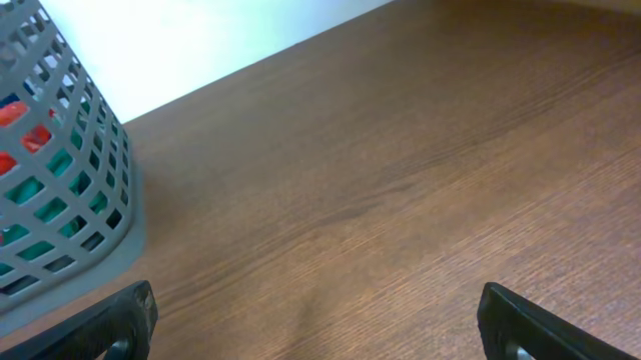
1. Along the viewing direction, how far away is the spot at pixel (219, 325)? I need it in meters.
Roughly 0.248 m.
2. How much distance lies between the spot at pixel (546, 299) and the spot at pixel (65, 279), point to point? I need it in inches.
Roughly 15.0 in.
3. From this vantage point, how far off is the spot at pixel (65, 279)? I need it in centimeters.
Roughly 29.0 cm.
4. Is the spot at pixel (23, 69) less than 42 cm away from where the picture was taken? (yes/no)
Yes.
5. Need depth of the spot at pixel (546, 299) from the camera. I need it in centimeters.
Roughly 20.3 cm.
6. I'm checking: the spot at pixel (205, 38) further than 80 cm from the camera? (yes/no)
No.
